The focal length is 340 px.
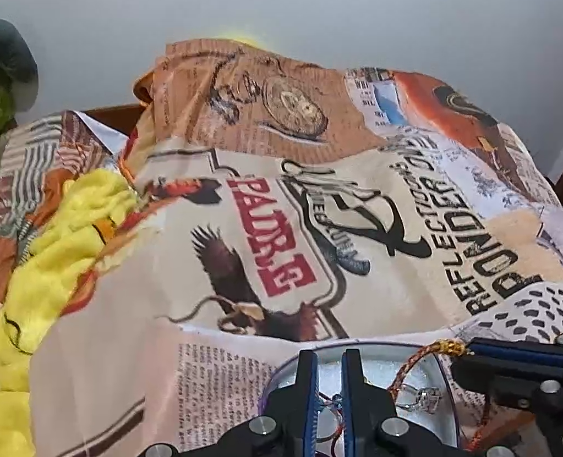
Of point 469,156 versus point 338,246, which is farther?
point 469,156

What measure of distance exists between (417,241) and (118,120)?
0.786m

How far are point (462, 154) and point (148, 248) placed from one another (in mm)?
407

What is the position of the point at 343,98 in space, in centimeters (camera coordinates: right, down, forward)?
(12.2, -28.2, 68.0)

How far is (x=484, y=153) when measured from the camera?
1.938ft

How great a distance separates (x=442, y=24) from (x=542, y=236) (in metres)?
1.394

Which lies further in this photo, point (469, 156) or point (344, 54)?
point (344, 54)

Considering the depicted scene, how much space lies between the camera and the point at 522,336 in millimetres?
170

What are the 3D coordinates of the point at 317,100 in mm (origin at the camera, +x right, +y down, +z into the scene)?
(61, -244, 611)

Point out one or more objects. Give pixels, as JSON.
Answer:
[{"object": "silver ring", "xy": [423, 396]}, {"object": "thread", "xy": [335, 441]}, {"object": "yellow cloth", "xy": [41, 279]}]

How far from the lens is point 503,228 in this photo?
28.3cm

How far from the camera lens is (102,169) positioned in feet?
1.387

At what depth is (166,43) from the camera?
1.175 m

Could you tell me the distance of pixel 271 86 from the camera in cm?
53.1

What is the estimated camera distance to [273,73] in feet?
1.854

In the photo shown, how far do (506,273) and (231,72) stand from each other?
1.553 feet

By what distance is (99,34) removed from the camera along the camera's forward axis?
107.5 cm
